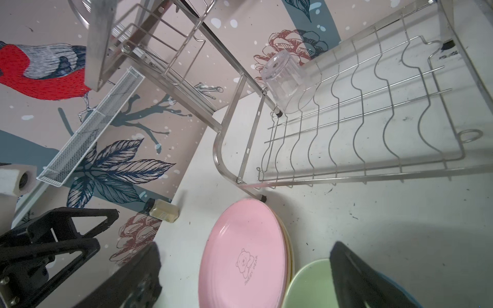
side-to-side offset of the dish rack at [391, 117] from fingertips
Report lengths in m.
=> 0.231 metres to the right
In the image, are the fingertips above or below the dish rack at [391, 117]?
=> below
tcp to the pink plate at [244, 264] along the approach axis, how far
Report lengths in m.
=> ~0.124 metres
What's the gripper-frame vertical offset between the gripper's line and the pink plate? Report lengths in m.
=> 0.212 metres down
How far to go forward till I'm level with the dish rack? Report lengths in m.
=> ~0.200 metres
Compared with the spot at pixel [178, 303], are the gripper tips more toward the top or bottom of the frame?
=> top
